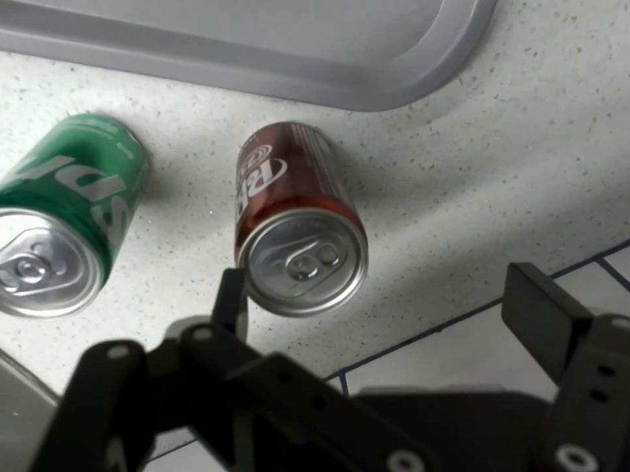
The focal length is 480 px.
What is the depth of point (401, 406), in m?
0.091
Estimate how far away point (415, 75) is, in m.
0.250
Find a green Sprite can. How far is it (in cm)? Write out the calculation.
Position in the image: (58, 203)
Edge pixels: (10, 171), (111, 270)
Size in pixels = sqrt((111 - 10)^2 + (270 - 171)^2) = 141 px
Actual size: about 5.7 cm
Depth = focal length * actual size / size in pixels = 480 * 5.7 / 141 = 19.4 cm
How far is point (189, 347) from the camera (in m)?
0.108
